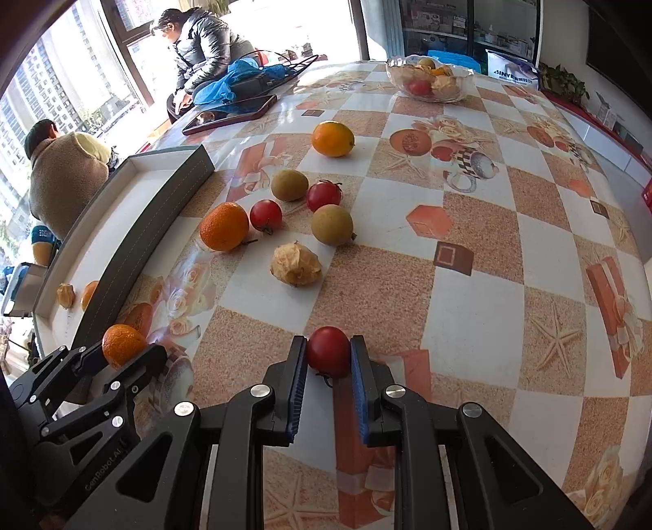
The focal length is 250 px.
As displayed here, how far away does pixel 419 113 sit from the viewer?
0.767 feet

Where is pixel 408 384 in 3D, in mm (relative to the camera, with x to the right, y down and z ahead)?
(40, 53, 114)

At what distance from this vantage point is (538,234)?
0.455ft

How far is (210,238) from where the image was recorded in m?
0.15

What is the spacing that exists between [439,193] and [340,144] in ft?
0.29

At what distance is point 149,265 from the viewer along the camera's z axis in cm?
18.6

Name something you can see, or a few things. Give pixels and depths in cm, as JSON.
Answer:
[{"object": "small red tomato", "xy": [328, 356], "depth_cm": 10.7}, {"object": "patterned tablecloth", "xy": [469, 253], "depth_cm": 14.2}]

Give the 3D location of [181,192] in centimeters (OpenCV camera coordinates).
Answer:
(-14.2, -8.3, 20.3)

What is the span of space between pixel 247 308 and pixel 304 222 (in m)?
0.07

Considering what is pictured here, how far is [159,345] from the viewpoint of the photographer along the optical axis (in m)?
0.13

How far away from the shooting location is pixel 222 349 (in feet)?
0.46

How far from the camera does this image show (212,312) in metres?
0.15

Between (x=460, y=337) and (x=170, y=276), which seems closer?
(x=460, y=337)

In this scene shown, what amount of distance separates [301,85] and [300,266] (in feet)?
1.25

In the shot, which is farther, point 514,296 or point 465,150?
point 465,150

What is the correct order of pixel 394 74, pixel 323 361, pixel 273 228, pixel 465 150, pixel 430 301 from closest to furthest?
pixel 323 361
pixel 430 301
pixel 273 228
pixel 465 150
pixel 394 74

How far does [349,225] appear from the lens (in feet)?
0.47

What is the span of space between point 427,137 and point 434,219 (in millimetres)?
113
